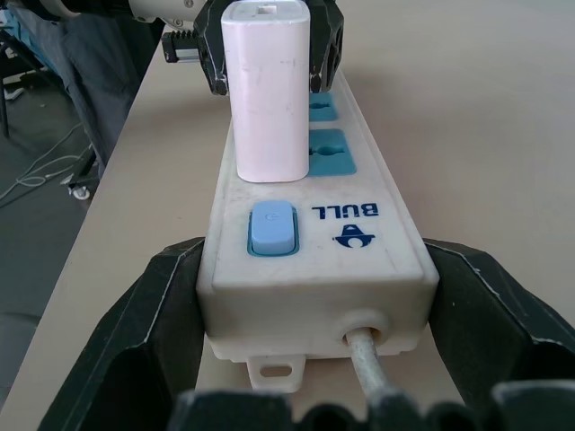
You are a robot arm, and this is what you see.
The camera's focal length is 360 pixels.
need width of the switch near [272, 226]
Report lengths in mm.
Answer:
11 mm
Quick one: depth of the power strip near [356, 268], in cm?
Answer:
8.1 cm
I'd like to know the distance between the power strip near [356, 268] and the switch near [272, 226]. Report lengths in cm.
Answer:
2.3 cm
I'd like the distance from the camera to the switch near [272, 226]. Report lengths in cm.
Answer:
8.9 cm
